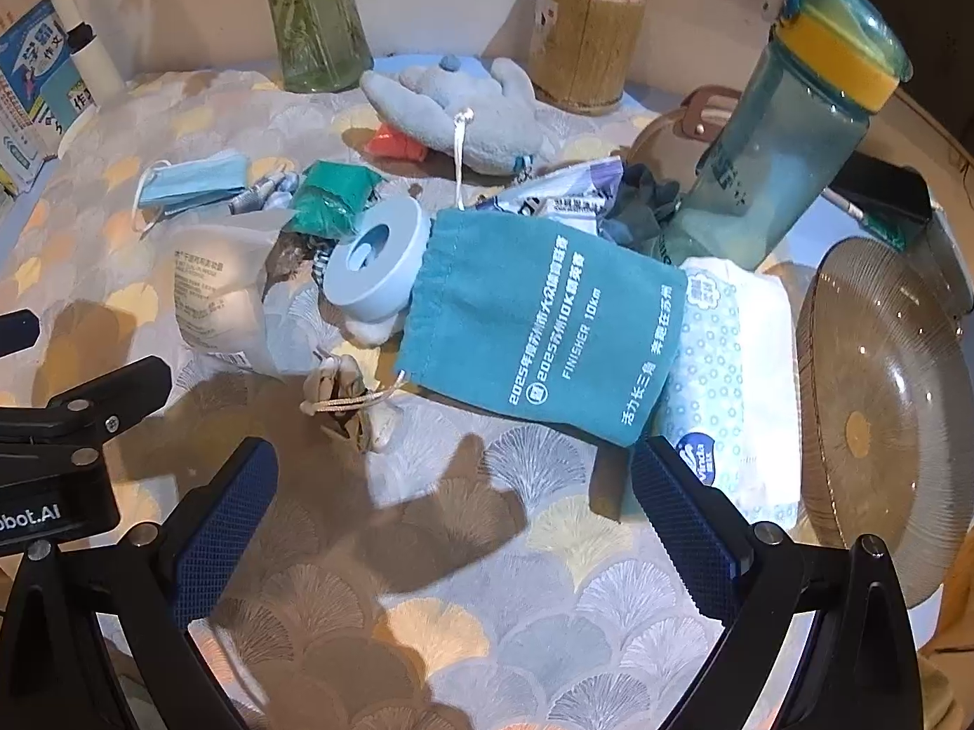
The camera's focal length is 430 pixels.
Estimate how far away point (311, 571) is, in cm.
18.2
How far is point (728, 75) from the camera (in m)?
0.381
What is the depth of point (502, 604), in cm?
17.7
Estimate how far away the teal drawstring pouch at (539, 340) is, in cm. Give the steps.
True size: about 9.3 cm
Opposite edges: (517, 417), (572, 228)
Size in pixels = sqrt((572 - 517)^2 + (417 - 228)^2) = 197 px
Depth = focal length * true size / size in pixels = 430 * 9.3 / 197 = 20.3 cm
